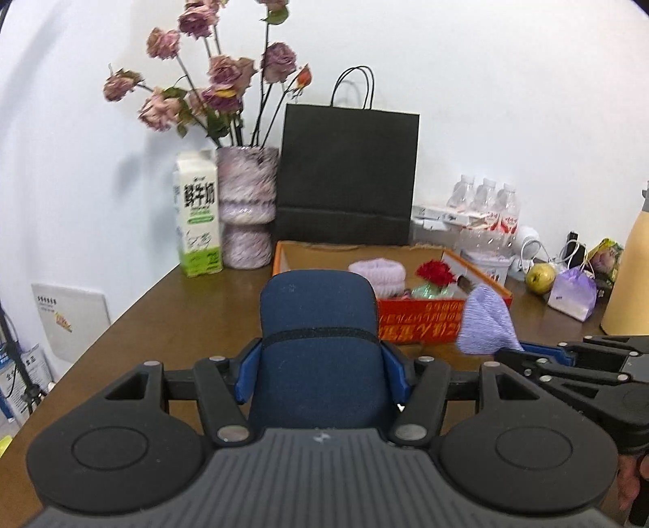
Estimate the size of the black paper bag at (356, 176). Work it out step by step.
Actual size ≈ 24.8 cm
Edge pixels: (278, 170), (413, 181)
Size in the image = √((413 - 278)² + (181 - 170)²) = 135 px
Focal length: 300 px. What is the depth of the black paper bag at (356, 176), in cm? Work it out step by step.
Distance = focal length × actual size / size in the image = 300 × 24.8 / 135 = 55.1 cm
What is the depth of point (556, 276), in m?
0.47
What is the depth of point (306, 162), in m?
0.52
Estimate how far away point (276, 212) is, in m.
0.55
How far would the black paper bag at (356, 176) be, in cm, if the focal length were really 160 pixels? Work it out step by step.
Distance = focal length × actual size / size in the image = 160 × 24.8 / 135 = 29.4 cm
